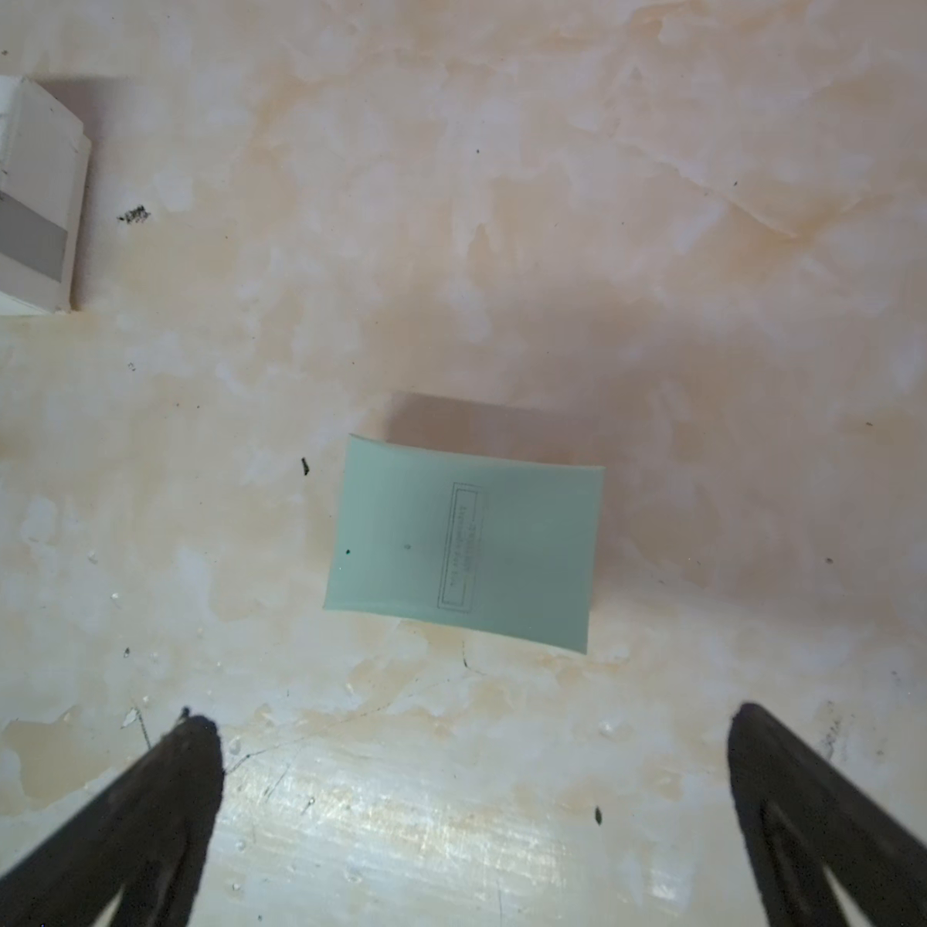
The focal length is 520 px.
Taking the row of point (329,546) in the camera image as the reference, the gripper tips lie below it.
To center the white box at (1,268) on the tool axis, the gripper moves 16.2cm left and 5.9cm up.
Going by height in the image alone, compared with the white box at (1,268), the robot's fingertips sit lower.
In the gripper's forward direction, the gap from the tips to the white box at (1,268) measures 11.8cm.
